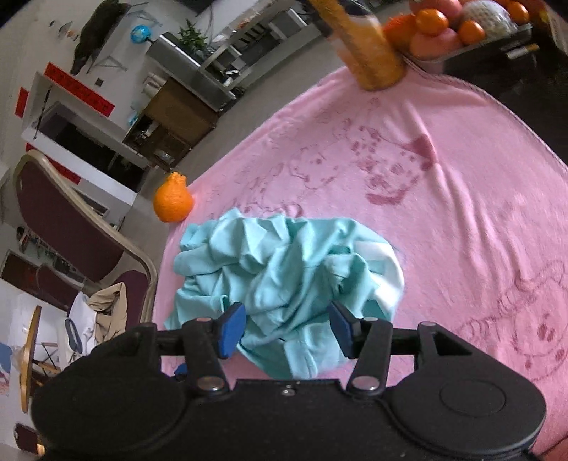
Query: Would you say the maroon chair at column 71, row 227 sits under 40 inches away from the camera?
Result: Yes
Query: am i right that the orange fruit at column 174, row 202 is further from camera than the surface at column 343, row 59
Result: Yes
Query: Compare the surface at column 261, row 304 with the surface at column 202, row 156: which one is closer to the camera?
Result: The surface at column 261, row 304
Query: Which is more close to camera, the surface at column 480, row 262 or the surface at column 501, row 353?
Result: The surface at column 501, row 353
